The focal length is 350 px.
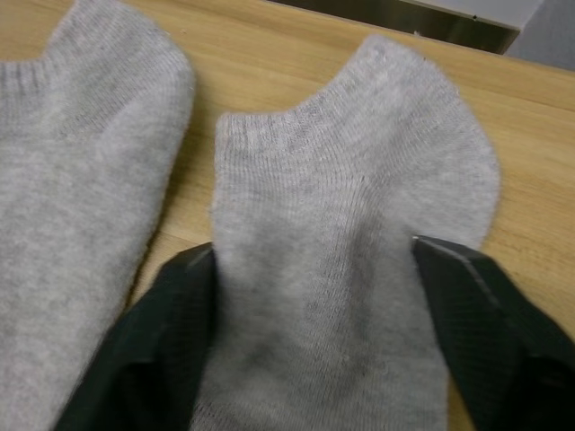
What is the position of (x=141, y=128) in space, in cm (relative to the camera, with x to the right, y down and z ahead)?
(-4.3, -2.4, 10.1)

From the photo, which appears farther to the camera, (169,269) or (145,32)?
(145,32)

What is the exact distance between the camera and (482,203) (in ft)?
0.34

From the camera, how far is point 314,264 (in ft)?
0.30

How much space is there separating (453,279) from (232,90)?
0.10 m

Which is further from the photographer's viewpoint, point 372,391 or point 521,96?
point 521,96

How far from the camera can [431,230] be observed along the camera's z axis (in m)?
0.10

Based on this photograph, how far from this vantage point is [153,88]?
0.11m

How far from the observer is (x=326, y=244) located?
95mm

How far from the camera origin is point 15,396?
0.08 meters

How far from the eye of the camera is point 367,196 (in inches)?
4.11

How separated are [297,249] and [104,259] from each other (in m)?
0.05

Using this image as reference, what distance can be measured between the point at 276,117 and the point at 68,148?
0.06 m

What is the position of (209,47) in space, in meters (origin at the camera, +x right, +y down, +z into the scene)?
(-0.030, -0.064, 0.135)

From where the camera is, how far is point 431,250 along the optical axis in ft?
0.28

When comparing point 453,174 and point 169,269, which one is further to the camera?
point 453,174

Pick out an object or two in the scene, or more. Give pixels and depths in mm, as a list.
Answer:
- outer grey sock (349, 233): 97 mm

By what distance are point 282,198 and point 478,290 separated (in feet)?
0.17
